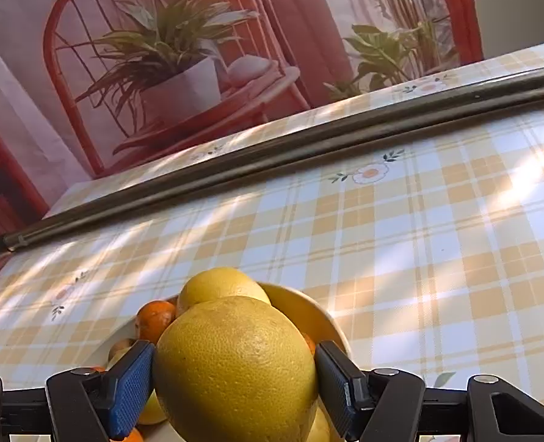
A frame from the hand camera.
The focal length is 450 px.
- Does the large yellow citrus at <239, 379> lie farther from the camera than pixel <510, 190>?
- No
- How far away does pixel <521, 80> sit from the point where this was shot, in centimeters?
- 35.0 centimeters
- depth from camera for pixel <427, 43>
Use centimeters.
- 92.5 centimeters
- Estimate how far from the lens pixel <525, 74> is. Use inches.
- 13.8 inches
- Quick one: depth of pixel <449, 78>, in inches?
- 18.7 inches
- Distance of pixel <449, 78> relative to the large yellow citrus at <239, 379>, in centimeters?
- 46.7 centimeters
